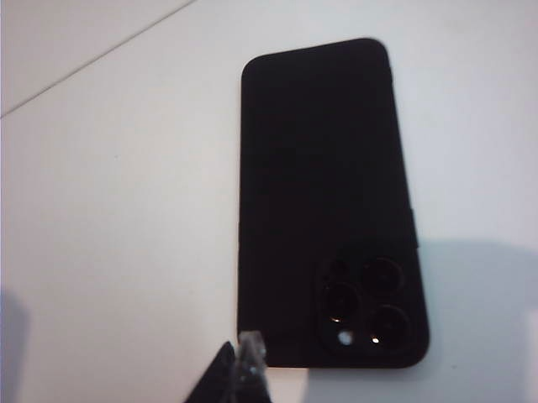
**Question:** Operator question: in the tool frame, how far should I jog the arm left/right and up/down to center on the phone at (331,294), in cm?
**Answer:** 3.2 centimeters to the right, 3.6 centimeters down

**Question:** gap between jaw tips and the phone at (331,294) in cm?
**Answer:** 7.4 centimeters

